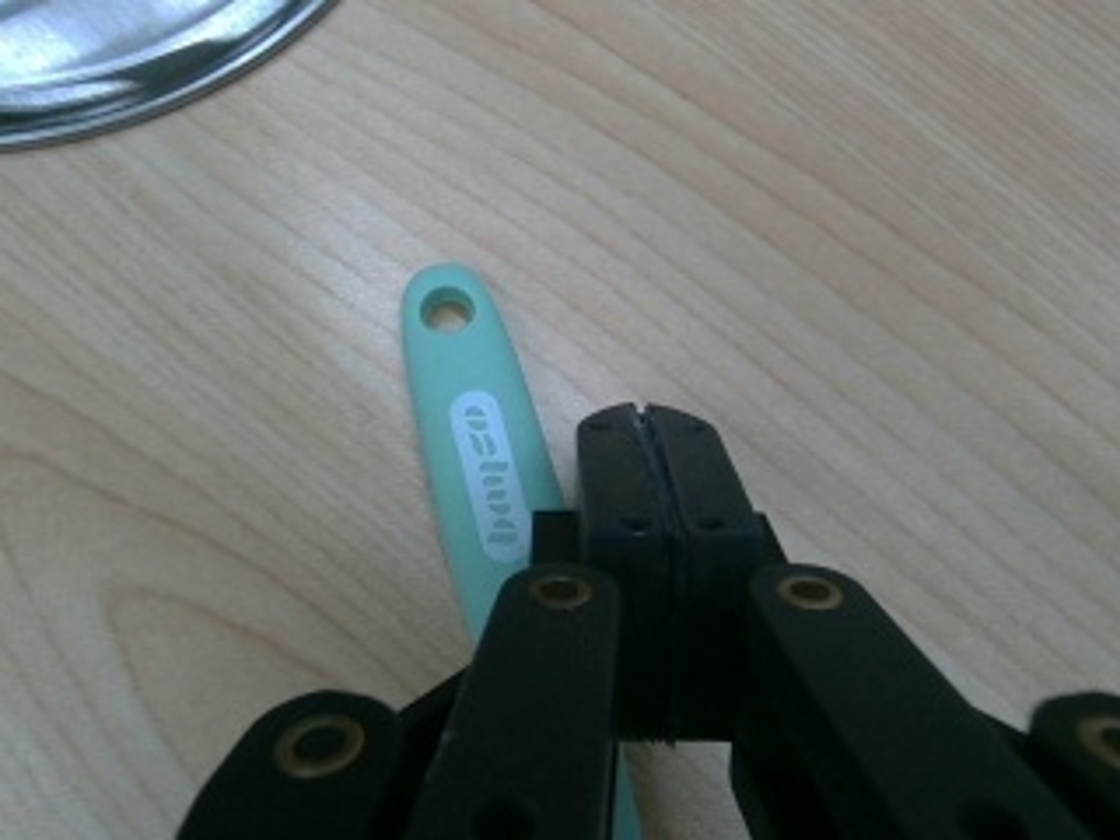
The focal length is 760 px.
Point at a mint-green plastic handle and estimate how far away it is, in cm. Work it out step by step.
Location: (491, 477)
Edges: (426, 459), (537, 427)
Size in the image = sqrt((537 - 426)^2 + (459 - 427)^2) = 116 px
True size: about 1.7 cm
Depth = focal length * true size / size in the image = 760 * 1.7 / 116 = 11.1 cm
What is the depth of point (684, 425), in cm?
9.9
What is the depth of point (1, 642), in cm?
10.2
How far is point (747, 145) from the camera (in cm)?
13.4
